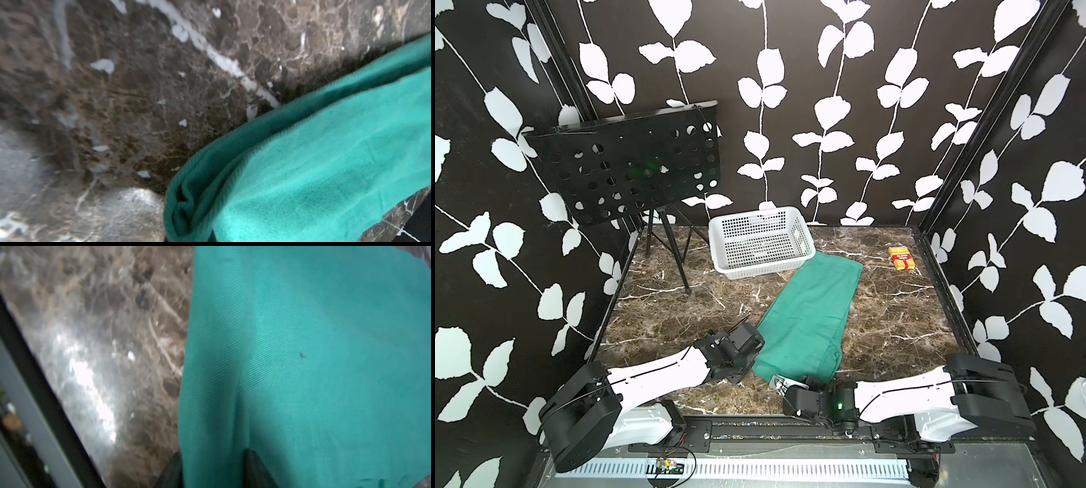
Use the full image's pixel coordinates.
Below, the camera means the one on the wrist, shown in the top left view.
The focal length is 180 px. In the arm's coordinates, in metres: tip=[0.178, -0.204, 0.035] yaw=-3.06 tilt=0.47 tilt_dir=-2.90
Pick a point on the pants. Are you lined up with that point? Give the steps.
Pants: pixel (319, 176)
Spot straight below the gripper: (179, 196)
Gap right in the picture ≈ 0.117 m
Gap up in the picture ≈ -0.013 m, after correcting for the viewing angle (in raw pixels, the point is above the landing spot)
Picture right, in the arm's axes = (cos(yaw), sin(yaw)) = (cos(-3.06), sin(-3.06)) = (-0.997, -0.082)
Picture up, in the arm's axes = (-sin(yaw), cos(yaw)) = (0.082, -0.997)
Move = gap right × picture right + gap up × picture up = 0.117 × (-0.997, -0.082) + (-0.013) × (0.082, -0.997) = (-0.118, 0.003) m
New position = tip + move = (0.178, -0.204) + (-0.118, 0.003) = (0.060, -0.201) m
Length of the move = √((-0.118)² + 0.003²) = 0.118 m
Lined up (within 0.02 m)? 0.118 ≥ 0.02, so no
